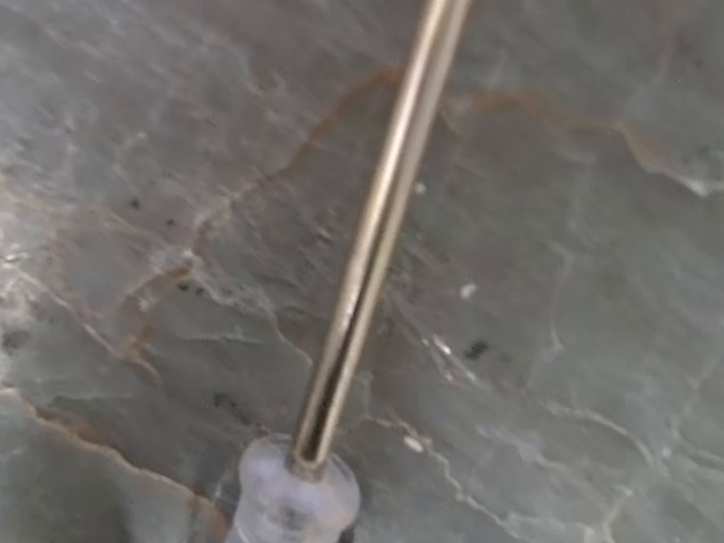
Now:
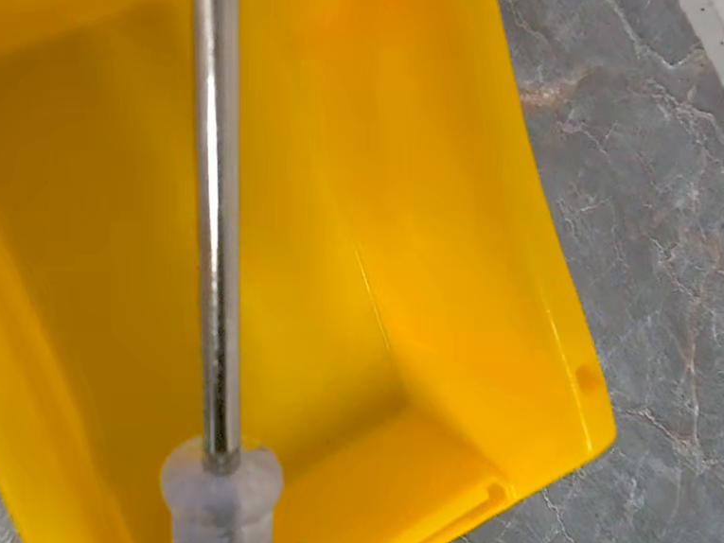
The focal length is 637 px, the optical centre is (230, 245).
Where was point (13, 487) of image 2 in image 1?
moved
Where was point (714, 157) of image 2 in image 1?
out of view
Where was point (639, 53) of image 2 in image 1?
out of view
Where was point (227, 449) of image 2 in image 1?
moved
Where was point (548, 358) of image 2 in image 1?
out of view
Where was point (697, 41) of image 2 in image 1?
out of view
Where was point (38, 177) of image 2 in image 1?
out of view
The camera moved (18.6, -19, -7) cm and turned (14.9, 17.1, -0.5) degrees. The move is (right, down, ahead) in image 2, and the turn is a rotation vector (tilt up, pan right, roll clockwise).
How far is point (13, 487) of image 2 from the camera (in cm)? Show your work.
Same point in image 1: it moved, so can't triangulate
Depth ≈ 10.6 cm
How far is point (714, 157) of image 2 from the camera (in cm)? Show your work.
Same point in image 1: out of view, so can't triangulate
Depth ≈ 25.7 cm
